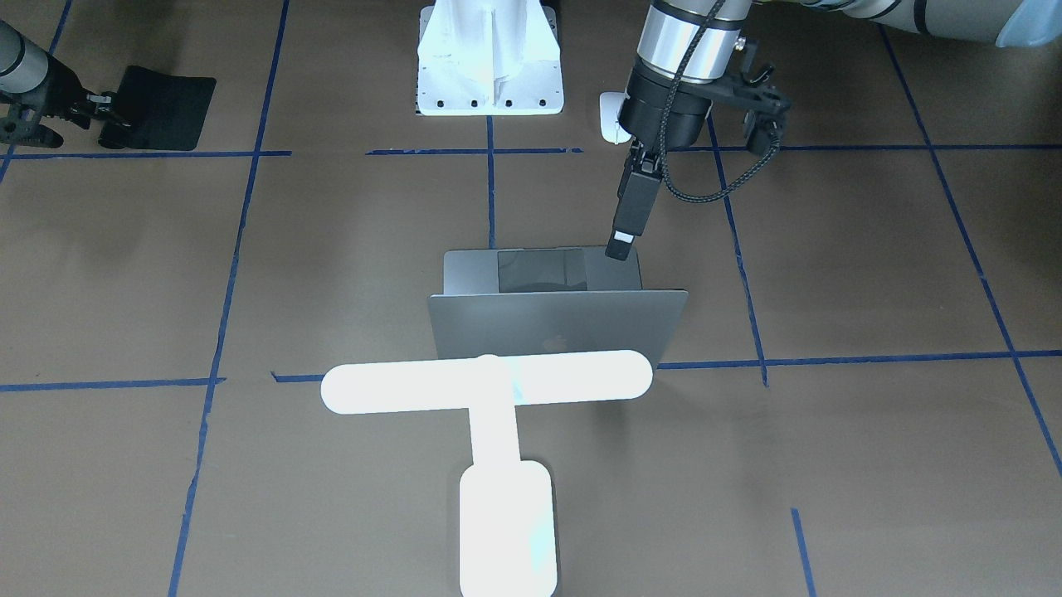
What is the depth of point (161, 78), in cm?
102.2
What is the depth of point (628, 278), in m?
0.901
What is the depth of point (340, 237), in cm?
91.7
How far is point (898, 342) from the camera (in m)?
0.883
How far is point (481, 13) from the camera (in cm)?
90.8
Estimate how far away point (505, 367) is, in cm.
47.7
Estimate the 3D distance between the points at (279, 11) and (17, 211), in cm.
57.2
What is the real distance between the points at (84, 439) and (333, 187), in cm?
50.1
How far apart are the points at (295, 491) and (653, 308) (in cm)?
52.1
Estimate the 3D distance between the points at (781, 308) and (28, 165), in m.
1.233
